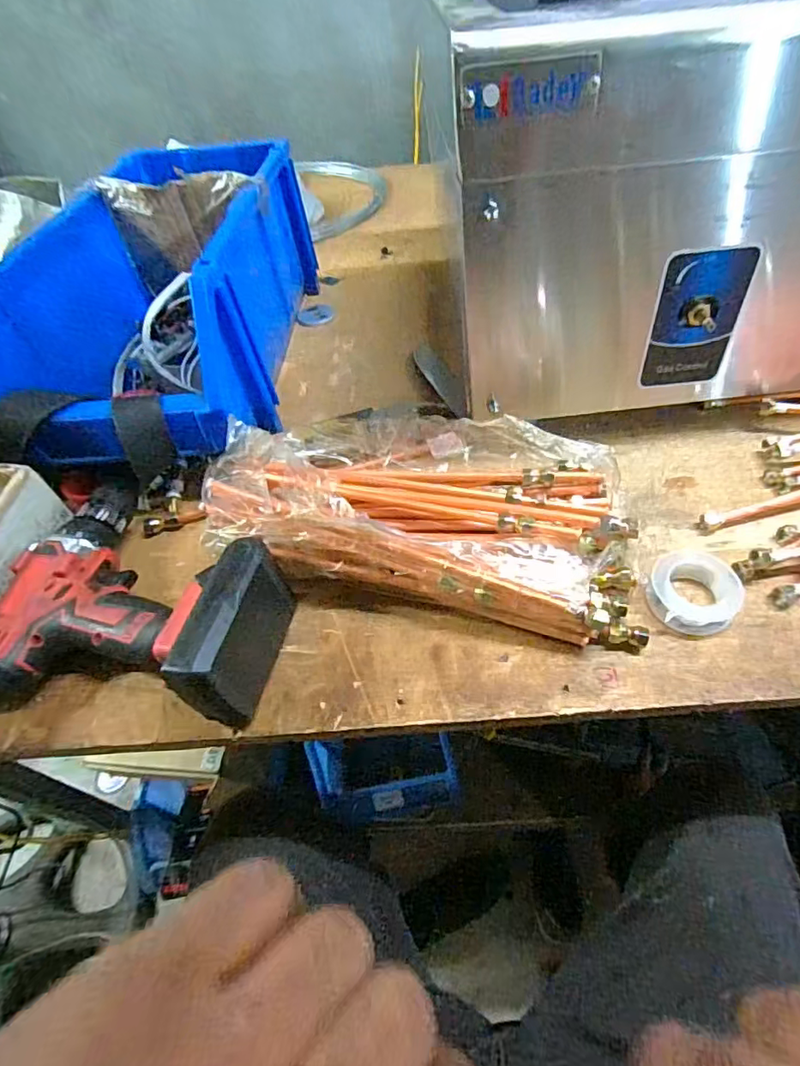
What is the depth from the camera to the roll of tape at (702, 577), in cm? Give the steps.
Opposite edges: (646, 593), (745, 593)
Physical size parallel to the image plane ≈ 7.2 cm
Size in pixels = 745 - 646 = 99 px
Focal length ≈ 530 px
Depth = focal length * physical size / size in pixels = 530 * 7.2 / 99 = 38.5 cm
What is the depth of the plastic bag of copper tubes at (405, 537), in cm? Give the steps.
Opposite edges: (207, 473), (636, 581)
Physical size parallel to the image plane ≈ 33.6 cm
Size in pixels = sqrt((636 - 207)^2 + (581 - 473)^2) = 442 px
Depth = focal length * physical size / size in pixels = 530 * 33.6 / 442 = 40.3 cm
